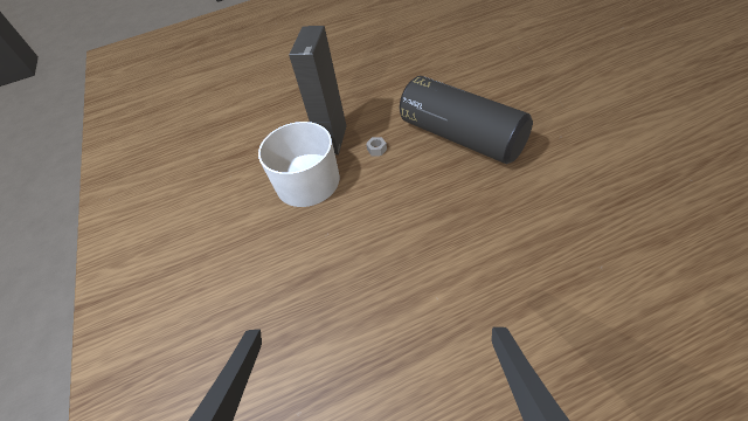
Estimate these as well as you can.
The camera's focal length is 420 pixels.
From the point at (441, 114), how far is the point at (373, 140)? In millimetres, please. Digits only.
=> 81
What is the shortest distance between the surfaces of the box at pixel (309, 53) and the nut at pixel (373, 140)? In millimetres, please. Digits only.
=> 31
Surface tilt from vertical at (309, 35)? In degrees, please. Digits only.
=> 90
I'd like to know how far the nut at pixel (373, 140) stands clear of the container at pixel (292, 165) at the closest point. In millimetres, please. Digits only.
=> 40
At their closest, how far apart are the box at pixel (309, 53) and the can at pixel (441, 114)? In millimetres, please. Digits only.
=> 65
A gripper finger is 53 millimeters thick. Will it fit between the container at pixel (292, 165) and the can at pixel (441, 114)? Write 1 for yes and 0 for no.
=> 1
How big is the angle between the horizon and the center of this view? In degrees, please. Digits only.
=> 52
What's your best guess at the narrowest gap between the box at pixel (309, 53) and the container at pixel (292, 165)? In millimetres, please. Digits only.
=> 4
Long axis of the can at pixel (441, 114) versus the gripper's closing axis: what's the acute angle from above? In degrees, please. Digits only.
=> 39
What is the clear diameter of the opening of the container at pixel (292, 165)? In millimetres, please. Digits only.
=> 69
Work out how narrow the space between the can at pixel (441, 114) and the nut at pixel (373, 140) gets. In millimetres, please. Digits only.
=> 32
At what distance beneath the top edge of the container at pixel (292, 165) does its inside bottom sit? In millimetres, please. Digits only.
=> 44
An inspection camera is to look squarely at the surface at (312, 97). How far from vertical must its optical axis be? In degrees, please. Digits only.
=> 90
